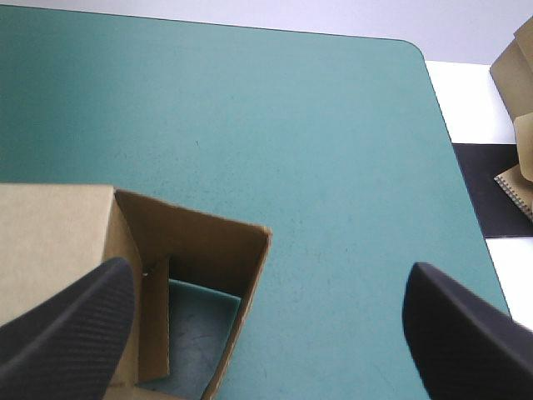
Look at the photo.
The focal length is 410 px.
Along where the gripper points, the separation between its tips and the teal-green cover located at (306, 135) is 0.430m.
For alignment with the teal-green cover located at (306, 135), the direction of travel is right.
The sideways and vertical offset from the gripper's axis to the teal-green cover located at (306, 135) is 0.052m right and 0.064m down.
